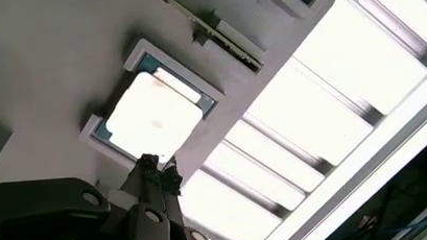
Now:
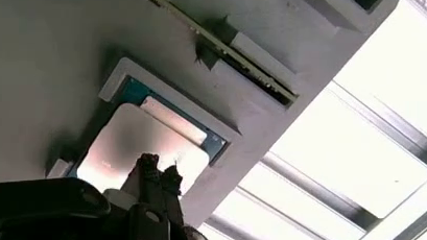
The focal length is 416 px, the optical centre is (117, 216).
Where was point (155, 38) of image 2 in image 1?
[163, 25]
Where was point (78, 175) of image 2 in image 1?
[107, 127]
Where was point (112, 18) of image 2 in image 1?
[133, 11]
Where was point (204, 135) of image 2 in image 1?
[198, 96]
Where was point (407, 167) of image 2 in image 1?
[353, 124]
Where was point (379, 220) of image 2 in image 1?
[334, 167]
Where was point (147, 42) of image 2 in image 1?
[158, 28]
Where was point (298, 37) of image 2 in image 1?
[265, 24]
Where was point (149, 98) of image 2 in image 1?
[159, 68]
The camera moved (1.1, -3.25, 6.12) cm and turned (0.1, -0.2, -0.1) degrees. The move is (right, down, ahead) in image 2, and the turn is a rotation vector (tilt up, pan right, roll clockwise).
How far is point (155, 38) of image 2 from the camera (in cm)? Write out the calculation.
Same point in image 1: (163, 25)
Lens distortion: small
Corrected for the turn = (163, 25) rotated by (-0.1, 0.2, 0.1) degrees = (165, 26)
Parallax in y = 26 - 38 = -12 px
Pixels from centre = 26 - 216 = -190 px
Depth = (focal length * move down - pixels from centre * move ahead) / parallax = (416 * (-3.25) - (-190) * 6.12) / (-12) = (-1352 - (-1162.8)) / (-12) = -189.2 / (-12) = 15.8 cm
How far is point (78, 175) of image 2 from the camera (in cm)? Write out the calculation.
Same point in image 1: (107, 127)
Lens distortion: small
Corrected for the turn = (107, 127) rotated by (-0.1, 0.2, 0.1) degrees = (109, 128)
Parallax in y = 128 - 175 = -47 px
Pixels from centre = 128 - 216 = -88 px
Depth = (focal length * move down - pixels from centre * move ahead) / parallax = (416 * (-3.25) - (-88) * 6.12) / (-47) = (-1352 - (-538.56)) / (-47) = -813.44 / (-47) = 17.3 cm
